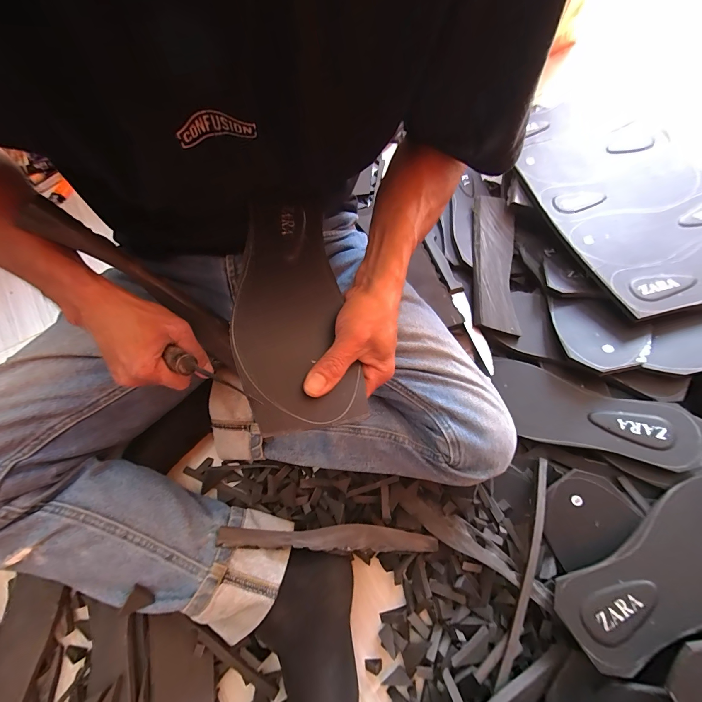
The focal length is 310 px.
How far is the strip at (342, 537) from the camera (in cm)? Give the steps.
Edges: (216, 538), (435, 538)
Real span ≈ 25.6 cm
Span in the image = 435 - 216 = 219 px
Depth = focal length · real span / span in the image = 310 · 25.6 / 219 = 36.2 cm
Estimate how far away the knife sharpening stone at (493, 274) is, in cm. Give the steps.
Edges: (489, 195), (498, 331)
Real span ≈ 21.9 cm
Span in the image = √((498 - 489)² + (331 - 195)²) = 136 px
Depth = focal length · real span / span in the image = 310 · 21.9 / 136 = 49.9 cm
